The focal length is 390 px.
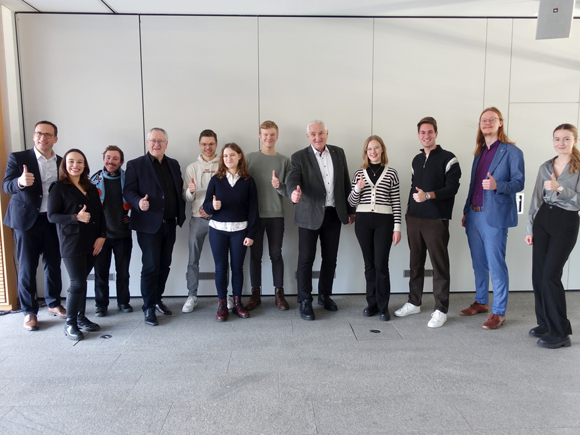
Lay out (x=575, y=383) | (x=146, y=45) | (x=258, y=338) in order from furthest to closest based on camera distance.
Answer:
1. (x=146, y=45)
2. (x=258, y=338)
3. (x=575, y=383)

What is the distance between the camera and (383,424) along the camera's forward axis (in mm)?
2136

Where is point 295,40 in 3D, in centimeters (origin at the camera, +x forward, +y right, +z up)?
(429, 6, 194)

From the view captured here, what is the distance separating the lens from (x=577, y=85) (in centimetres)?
446

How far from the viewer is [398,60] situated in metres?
4.35

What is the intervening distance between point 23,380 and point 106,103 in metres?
2.86

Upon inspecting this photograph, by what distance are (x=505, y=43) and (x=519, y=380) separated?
143 inches

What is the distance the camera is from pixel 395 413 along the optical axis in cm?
223

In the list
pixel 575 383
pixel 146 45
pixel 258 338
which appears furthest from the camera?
pixel 146 45

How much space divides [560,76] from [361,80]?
90.4 inches

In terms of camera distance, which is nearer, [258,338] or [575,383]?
[575,383]

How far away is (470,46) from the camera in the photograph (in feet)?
14.3

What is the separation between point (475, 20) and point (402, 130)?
145 cm

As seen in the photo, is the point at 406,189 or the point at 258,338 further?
the point at 406,189

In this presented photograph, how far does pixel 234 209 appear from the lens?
3.62 metres

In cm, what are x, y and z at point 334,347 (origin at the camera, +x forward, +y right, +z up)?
(310, 36, -104)

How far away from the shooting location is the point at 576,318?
3.77 metres

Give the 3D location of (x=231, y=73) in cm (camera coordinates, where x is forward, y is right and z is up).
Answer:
(430, -64, 159)

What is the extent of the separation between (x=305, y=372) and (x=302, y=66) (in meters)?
3.18

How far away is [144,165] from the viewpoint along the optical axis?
363cm

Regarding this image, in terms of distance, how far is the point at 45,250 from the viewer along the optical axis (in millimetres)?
3670

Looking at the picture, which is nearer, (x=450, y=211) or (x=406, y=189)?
(x=450, y=211)

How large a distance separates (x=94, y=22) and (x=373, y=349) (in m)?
4.31
